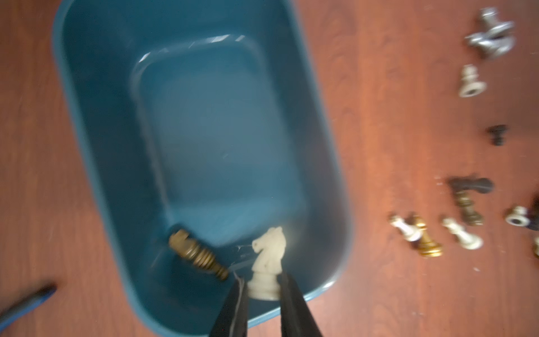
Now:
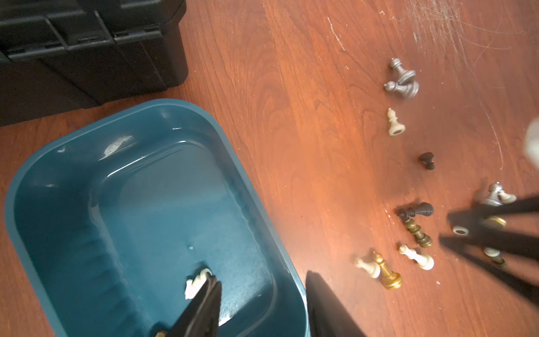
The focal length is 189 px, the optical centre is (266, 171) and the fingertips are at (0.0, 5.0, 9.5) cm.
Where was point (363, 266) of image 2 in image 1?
[400, 226]
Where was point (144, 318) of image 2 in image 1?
[167, 213]
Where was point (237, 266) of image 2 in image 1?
[269, 188]
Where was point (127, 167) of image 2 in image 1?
[173, 51]
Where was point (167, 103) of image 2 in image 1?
out of view
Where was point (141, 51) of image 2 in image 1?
out of view
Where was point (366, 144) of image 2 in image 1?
[430, 99]
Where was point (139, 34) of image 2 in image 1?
out of view
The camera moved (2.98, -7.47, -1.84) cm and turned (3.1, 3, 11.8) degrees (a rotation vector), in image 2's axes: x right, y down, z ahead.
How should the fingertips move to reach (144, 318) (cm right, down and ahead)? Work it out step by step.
Match in image 1: (167, 213)
Lens distortion: small, but non-square pixels can throw off triangulation
Estimated depth ≈ 19.1 cm
Right of the camera ≈ -12.3 cm
Down from the camera ≈ 13.9 cm
Offset = (right, down, depth) - fingertips = (-12.3, 13.9, 19.1) - (0.0, 5.0, 9.5) = (-12.3, 8.9, 9.6) cm
Between the fingers? no
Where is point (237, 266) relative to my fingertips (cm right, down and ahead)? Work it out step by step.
Match in image 1: (269, 188)
Lens distortion: small, but non-square pixels can throw off triangulation
Estimated depth ≈ 21.4 cm
Right of the camera ≈ -3.2 cm
Down from the camera ≈ 10.1 cm
Offset = (right, down, depth) - fingertips = (-3.2, 10.1, 21.4) - (0.0, 5.0, 9.5) = (-3.2, 5.1, 11.9) cm
Between the fingers? no
